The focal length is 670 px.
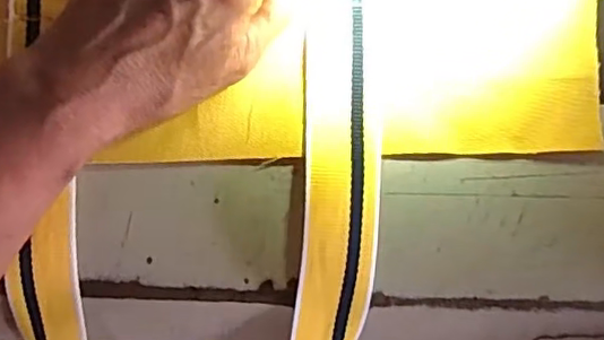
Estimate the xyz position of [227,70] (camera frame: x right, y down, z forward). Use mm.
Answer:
(-31, -42, 277)

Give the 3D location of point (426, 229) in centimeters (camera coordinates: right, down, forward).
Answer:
(5.7, 2.8, 31.5)

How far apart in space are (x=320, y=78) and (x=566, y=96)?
0.369 feet

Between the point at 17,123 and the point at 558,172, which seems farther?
the point at 558,172

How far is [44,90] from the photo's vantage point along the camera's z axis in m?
0.25

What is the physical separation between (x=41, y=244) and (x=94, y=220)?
26 mm

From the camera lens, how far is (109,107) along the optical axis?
0.26m

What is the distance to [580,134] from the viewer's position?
1.048ft

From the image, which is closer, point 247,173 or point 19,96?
point 19,96

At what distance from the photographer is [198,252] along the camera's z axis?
30.6 cm

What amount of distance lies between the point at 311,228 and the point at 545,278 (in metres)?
0.11

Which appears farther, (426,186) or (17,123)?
(426,186)

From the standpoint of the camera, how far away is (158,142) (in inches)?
11.76

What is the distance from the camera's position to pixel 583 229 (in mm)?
322

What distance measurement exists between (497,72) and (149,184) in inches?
6.58

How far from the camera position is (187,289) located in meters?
0.30

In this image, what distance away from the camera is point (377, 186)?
306 mm

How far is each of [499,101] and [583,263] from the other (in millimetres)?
84

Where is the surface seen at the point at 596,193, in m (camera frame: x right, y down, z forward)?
(0.134, 0.011, 0.322)

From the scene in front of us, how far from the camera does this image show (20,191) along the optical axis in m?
0.25

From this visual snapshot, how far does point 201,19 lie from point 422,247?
0.14 m
